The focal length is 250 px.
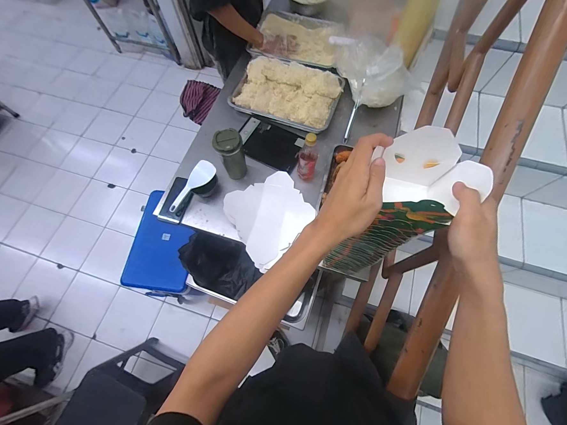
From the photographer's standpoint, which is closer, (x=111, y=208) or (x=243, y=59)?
(x=243, y=59)

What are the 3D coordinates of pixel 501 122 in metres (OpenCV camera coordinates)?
(0.331, -0.136, 0.376)

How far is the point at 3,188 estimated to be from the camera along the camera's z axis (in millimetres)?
1626

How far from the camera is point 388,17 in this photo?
37.29 inches

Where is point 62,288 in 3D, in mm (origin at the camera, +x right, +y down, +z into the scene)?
(-1292, 442, 1446)

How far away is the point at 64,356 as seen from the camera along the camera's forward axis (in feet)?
4.137

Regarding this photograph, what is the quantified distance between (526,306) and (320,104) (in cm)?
126.2

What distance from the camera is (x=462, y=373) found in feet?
1.033

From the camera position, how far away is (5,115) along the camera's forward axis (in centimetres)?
166.4

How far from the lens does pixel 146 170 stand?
1.812 m

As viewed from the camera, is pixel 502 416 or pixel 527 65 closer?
pixel 502 416

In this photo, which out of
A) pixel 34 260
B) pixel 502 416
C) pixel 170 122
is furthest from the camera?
pixel 170 122

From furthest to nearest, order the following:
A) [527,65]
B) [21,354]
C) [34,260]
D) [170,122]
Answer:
[170,122], [34,260], [21,354], [527,65]

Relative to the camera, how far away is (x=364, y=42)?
87.7 centimetres

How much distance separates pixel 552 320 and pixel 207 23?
1.841 meters

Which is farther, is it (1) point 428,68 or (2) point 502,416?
(1) point 428,68

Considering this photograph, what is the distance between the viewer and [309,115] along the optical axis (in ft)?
2.881

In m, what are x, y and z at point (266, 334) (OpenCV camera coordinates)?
(-0.023, 0.165, 0.334)

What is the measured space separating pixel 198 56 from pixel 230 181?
1793mm

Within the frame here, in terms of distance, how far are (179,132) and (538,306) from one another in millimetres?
2322

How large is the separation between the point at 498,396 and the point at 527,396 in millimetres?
1335

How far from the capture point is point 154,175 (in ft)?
6.034

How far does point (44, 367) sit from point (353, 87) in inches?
73.28
